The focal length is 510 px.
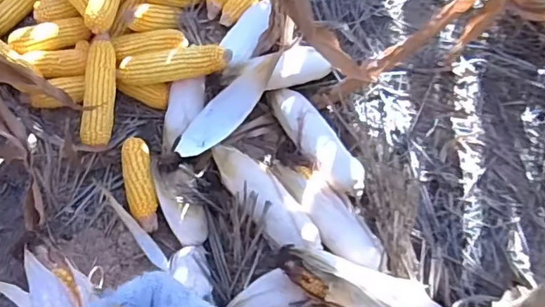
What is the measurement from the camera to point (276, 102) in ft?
2.98

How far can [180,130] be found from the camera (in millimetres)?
856

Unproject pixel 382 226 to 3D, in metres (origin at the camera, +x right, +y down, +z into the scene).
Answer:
(0.146, 0.099, 0.787)

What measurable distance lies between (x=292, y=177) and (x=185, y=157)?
175 mm

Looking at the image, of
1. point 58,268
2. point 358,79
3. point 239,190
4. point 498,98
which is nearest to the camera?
point 58,268

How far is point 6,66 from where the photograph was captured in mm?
689

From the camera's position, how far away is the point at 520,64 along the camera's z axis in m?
1.01

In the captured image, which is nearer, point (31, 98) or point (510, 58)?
point (31, 98)

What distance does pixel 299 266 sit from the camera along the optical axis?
72.4cm

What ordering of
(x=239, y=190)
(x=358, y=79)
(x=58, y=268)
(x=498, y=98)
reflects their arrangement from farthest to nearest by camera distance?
(x=498, y=98)
(x=358, y=79)
(x=239, y=190)
(x=58, y=268)

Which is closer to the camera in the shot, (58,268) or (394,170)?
(58,268)

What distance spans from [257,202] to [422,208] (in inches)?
9.73

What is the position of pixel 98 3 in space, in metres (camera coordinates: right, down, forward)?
(-0.308, -0.266, 0.843)

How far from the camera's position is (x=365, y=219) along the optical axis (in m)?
0.84

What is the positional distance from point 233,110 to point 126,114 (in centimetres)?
22.7

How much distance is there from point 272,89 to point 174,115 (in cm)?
17.7

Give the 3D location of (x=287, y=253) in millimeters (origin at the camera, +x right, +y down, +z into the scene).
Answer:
(15, 135, 732)

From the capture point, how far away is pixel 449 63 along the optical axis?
948mm

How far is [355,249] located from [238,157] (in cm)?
21.3

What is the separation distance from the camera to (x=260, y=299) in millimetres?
743

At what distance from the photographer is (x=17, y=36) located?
874 millimetres

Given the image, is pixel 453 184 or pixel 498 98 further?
pixel 498 98

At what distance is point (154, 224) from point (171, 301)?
1.680 ft
